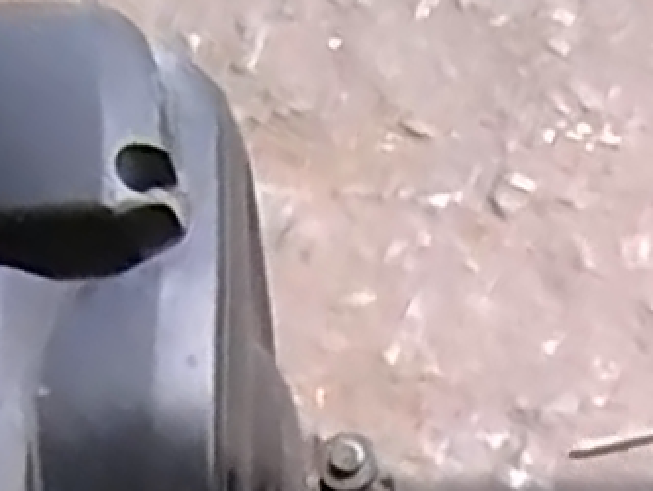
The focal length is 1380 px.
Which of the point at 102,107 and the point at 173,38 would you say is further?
the point at 173,38

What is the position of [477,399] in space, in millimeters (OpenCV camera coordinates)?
(88, 90, 800)

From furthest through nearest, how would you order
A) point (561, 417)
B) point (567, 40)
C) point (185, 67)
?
point (567, 40) → point (561, 417) → point (185, 67)

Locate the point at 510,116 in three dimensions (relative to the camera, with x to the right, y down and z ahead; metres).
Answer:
(0.120, -0.084, 0.897)

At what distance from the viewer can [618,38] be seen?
923 millimetres

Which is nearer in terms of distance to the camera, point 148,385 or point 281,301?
point 148,385

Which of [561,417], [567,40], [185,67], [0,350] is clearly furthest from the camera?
[567,40]

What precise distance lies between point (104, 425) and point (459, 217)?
1.642 feet

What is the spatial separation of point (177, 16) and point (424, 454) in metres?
0.373

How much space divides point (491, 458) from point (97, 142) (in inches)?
16.75

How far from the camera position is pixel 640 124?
0.890 m

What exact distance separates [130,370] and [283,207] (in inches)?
18.96

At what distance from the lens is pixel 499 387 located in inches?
31.59

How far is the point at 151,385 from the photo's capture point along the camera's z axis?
0.392m

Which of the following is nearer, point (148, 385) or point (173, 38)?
point (148, 385)

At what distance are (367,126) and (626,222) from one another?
0.181m

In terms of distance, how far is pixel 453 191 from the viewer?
0.872 metres

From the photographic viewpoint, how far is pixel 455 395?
2.631 ft

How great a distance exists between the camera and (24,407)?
1.264ft

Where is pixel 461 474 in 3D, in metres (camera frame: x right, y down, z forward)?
(0.076, 0.129, 0.774)

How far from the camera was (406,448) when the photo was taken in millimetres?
787

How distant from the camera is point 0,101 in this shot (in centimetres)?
42.6

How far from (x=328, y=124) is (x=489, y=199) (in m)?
0.124
